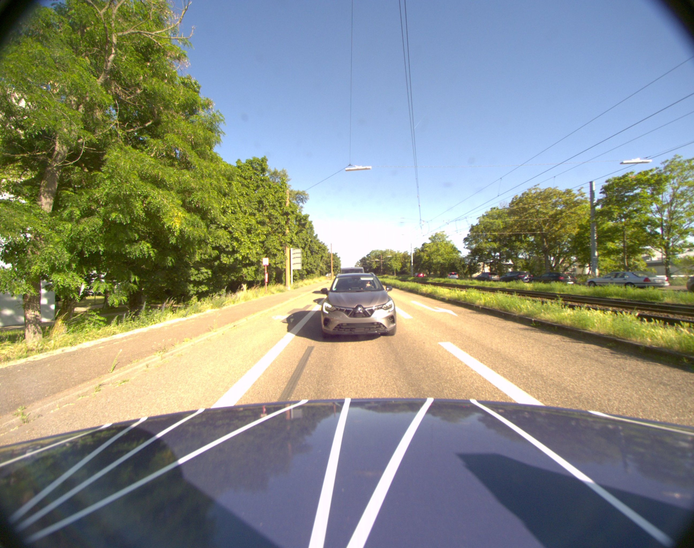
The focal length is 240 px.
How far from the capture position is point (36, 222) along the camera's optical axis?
591 centimetres

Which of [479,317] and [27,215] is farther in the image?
[479,317]

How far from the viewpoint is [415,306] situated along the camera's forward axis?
1189 centimetres

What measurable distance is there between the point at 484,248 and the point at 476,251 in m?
6.35

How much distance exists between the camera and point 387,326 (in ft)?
17.5

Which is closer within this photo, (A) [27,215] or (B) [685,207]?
(A) [27,215]

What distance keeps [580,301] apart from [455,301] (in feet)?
22.3

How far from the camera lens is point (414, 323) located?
8.01 meters

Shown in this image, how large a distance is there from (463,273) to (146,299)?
208ft

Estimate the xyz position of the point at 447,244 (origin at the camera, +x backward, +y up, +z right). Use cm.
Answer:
(-7062, 928, 2876)

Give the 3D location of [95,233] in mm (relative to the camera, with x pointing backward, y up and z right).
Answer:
(-5954, 1051, -6187)

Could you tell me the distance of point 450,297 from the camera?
12718mm

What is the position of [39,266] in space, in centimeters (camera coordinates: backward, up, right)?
(-564, 23, -716)

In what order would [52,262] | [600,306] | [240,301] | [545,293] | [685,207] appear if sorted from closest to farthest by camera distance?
[52,262] → [600,306] → [240,301] → [545,293] → [685,207]

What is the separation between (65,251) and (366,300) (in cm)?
746

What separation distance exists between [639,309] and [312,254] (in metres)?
43.3

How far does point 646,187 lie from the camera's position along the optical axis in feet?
72.9

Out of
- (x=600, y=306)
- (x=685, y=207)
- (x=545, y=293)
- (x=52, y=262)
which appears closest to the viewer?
(x=52, y=262)

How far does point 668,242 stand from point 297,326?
3676 cm

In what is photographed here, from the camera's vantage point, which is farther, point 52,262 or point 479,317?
point 479,317

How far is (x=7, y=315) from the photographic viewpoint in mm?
15242

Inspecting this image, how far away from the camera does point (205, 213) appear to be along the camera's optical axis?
696cm

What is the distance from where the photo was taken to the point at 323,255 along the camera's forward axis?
4866cm
